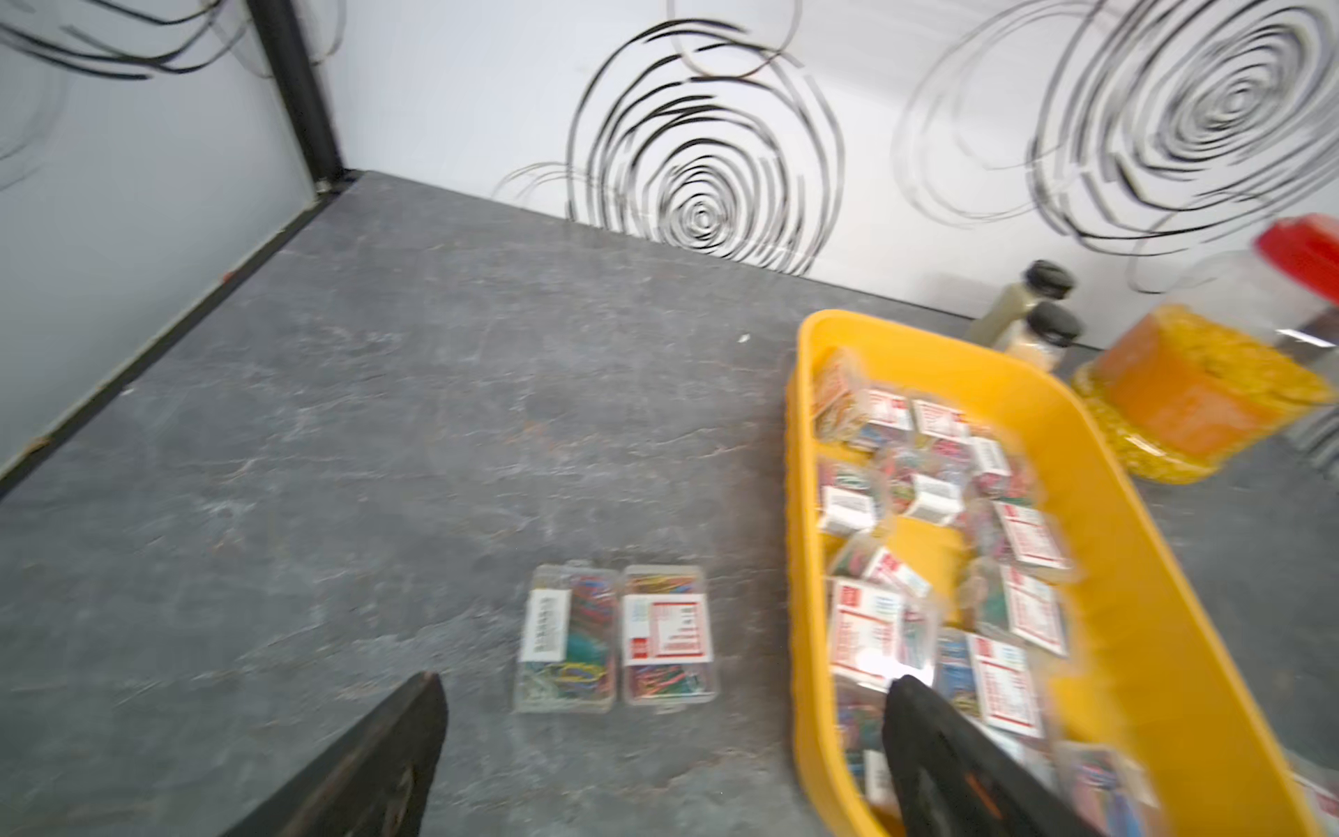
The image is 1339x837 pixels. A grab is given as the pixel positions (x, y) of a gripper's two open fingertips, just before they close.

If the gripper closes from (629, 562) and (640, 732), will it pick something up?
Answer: Yes

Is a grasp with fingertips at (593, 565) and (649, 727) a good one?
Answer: Yes

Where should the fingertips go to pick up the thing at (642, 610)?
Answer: [[616, 561], [617, 737]]

